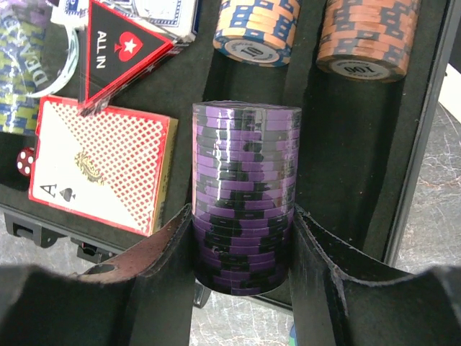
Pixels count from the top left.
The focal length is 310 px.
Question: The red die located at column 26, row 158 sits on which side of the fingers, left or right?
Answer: Confirmed: left.

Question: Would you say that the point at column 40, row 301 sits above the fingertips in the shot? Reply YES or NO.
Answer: NO.

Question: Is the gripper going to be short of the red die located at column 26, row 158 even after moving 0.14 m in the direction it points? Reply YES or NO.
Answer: NO

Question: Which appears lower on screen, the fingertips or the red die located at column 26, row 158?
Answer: The fingertips are lower in the picture.

